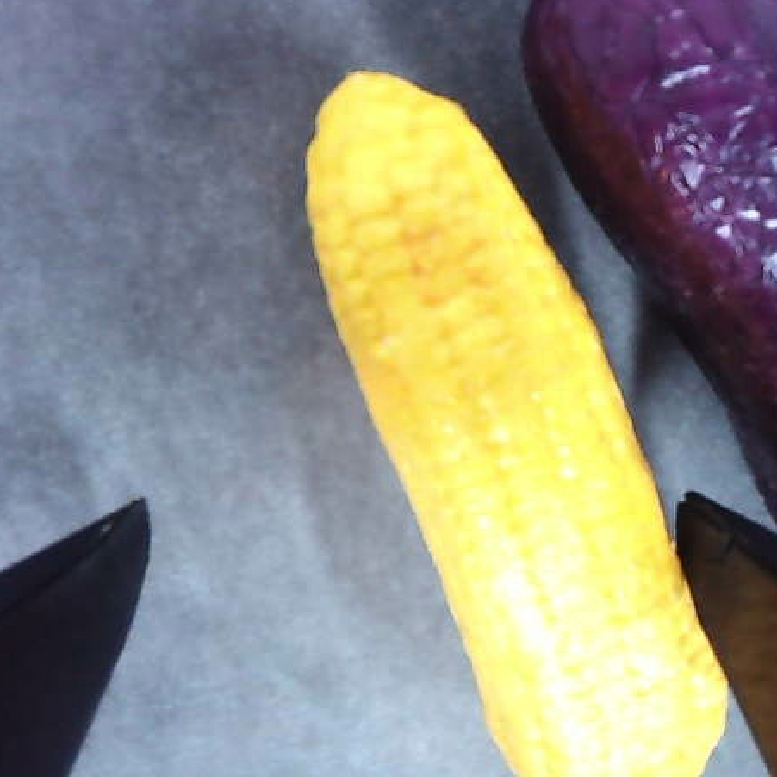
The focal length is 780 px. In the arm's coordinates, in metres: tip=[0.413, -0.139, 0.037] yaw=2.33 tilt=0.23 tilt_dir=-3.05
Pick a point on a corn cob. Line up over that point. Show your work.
Corn cob: pixel (507, 435)
Where the gripper would land: (399, 479)
Gap right in the image ~ 0.010 m
Gap up in the image ~ 0.021 m
Image right, in the arm's axes = (cos(yaw), sin(yaw)) = (cos(2.33), sin(2.33)) = (-0.688, 0.725)
Image up, in the arm's axes = (-sin(yaw), cos(yaw)) = (-0.725, -0.688)
Move = gap right * image right + gap up * image up = 0.010 * (-0.688, 0.725) + 0.021 * (-0.725, -0.688) = (-0.022, -0.007) m
Goal = tip + move = (0.413, -0.139) + (-0.022, -0.007) = (0.391, -0.146) m
Distance to move = sqrt((-0.022)**2 + (-0.007)**2) = 0.023 m
Lined up already (within 0.02 m)? 0.023 >= 0.02, so no
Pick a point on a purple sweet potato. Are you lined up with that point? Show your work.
Purple sweet potato: pixel (748, 243)
Where the gripper would land: (399, 479)
Gap right in the image ~ 0.046 m
Gap up in the image ~ 0.047 m
Image right, in the arm's axes = (cos(yaw), sin(yaw)) = (cos(2.33), sin(2.33)) = (-0.688, 0.725)
Image up, in the arm's axes = (-sin(yaw), cos(yaw)) = (-0.725, -0.688)
Move = gap right * image right + gap up * image up = 0.046 * (-0.688, 0.725) + 0.047 * (-0.725, -0.688) = (-0.066, 0.001) m
Goal = tip + move = (0.413, -0.139) + (-0.066, 0.001) = (0.347, -0.138) m
Distance to move = sqrt((-0.066)**2 + 0.001**2) = 0.066 m
Lined up (within 0.02 m)? 0.066 >= 0.02, so no
